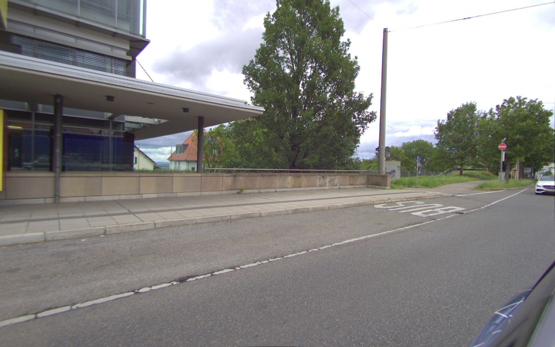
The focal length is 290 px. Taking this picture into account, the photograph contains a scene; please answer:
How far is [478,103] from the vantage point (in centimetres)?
5212

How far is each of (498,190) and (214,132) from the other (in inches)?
1143

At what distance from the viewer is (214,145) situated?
3609 centimetres

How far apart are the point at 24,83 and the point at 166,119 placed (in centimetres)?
628

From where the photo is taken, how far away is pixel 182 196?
11048mm

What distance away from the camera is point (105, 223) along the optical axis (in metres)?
6.21

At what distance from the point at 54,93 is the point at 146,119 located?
5934 mm

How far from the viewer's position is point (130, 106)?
407 inches

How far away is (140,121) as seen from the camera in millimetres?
14384

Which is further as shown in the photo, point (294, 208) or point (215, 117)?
point (215, 117)

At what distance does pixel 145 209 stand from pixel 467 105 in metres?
59.1

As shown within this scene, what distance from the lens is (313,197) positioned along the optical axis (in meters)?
12.2

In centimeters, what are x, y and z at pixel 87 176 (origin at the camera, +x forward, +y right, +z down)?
(932, -606, 20)

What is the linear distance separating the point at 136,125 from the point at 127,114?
499cm

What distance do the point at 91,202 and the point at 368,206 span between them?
964cm

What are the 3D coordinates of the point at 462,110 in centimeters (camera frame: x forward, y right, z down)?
(5143, 3380, -1020)

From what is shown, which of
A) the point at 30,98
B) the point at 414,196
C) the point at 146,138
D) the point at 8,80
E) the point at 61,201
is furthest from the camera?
the point at 146,138

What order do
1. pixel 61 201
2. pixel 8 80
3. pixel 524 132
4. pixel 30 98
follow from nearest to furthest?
pixel 8 80 → pixel 61 201 → pixel 30 98 → pixel 524 132

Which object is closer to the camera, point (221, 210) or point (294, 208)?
point (221, 210)

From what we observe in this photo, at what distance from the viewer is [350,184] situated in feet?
59.4

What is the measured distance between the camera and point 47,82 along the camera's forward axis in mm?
7438

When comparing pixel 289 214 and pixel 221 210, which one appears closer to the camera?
pixel 221 210

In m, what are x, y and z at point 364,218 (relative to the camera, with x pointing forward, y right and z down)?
(8.74, 2.76, 1.41)
